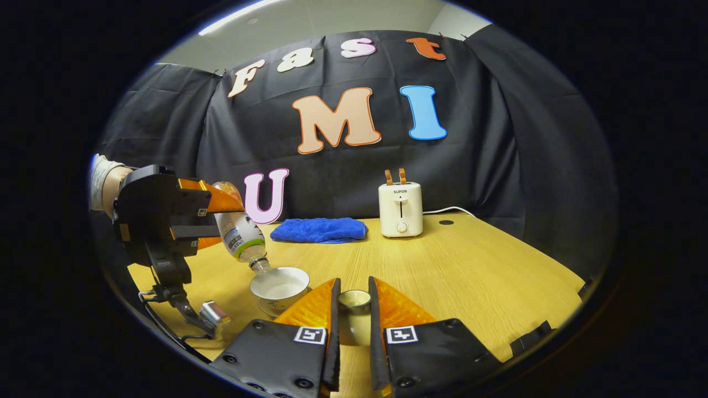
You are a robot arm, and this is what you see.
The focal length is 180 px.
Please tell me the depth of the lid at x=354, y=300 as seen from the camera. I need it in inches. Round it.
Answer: Roughly 5 in.
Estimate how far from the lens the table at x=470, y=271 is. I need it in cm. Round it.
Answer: I'd estimate 26 cm.
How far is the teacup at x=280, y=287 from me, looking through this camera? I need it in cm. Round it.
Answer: I'd estimate 20 cm.
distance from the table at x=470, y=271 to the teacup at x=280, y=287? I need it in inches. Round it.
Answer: Estimated: 13 in.
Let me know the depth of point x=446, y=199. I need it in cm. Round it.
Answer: Maybe 71 cm.
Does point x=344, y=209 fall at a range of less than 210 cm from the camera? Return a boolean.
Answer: True
